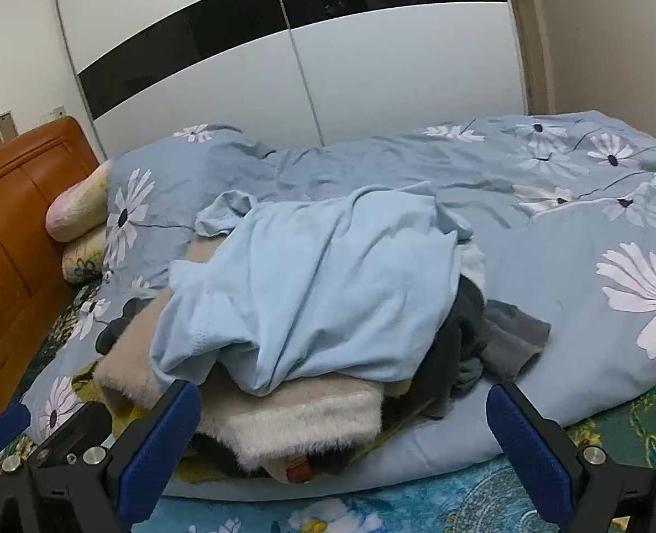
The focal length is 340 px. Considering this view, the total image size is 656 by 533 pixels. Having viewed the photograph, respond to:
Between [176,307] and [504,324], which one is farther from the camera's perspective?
[504,324]

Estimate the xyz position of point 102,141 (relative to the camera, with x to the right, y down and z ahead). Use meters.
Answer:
(-1.116, -0.632, 1.339)

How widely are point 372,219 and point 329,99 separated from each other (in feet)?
3.963

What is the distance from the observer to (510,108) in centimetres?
130.6

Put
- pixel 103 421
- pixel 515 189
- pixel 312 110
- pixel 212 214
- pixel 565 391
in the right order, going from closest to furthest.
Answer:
pixel 103 421 → pixel 565 391 → pixel 212 214 → pixel 515 189 → pixel 312 110

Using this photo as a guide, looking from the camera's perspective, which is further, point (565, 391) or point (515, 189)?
point (515, 189)

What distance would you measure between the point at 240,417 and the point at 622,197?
722mm

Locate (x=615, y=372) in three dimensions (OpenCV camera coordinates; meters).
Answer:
(0.307, 0.109, 0.255)

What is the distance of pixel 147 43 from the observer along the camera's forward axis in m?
1.138

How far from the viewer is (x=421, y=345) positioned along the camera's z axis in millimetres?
257

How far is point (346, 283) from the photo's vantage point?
26.1 centimetres

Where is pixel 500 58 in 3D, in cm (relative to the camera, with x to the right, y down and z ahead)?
(75.6, -94.5, 117.9)

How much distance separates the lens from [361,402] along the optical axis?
230 mm

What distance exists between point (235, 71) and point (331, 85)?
417 mm

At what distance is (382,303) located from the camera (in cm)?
25.8

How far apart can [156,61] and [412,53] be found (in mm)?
1117

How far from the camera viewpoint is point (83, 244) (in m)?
0.880

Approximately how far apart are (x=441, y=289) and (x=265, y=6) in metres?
1.437

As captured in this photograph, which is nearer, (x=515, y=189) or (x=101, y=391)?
(x=101, y=391)

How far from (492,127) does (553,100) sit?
2153mm

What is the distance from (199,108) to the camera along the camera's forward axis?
131.8cm

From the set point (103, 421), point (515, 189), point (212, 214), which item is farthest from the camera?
point (515, 189)

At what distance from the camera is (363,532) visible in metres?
0.258
